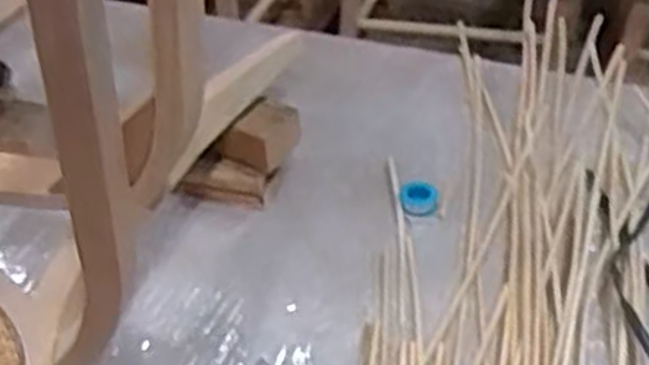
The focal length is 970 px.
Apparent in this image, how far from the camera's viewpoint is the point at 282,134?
1.05 meters

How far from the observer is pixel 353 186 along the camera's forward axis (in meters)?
1.10

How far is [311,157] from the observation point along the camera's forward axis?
3.756ft

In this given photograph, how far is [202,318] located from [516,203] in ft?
1.14

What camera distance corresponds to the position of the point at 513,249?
0.97 metres

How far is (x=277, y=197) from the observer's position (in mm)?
1078

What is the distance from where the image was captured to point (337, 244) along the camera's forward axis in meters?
1.03

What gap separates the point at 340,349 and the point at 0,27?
65.2 cm

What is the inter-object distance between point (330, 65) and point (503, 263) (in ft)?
1.31

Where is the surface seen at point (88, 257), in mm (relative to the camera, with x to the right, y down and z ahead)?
(-165, 52, 666)

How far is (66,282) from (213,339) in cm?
18.3

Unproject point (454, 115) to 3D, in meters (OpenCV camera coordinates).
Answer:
(0.156, -0.080, 1.205)

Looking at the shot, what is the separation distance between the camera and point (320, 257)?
3.314 ft

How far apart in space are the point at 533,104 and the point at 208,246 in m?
0.44

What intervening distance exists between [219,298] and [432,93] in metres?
0.42

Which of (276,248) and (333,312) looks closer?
(333,312)

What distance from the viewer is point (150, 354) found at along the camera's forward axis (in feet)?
2.96

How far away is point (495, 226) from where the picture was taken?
100.3cm

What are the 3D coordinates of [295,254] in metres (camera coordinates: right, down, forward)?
(-0.032, 0.076, 1.024)
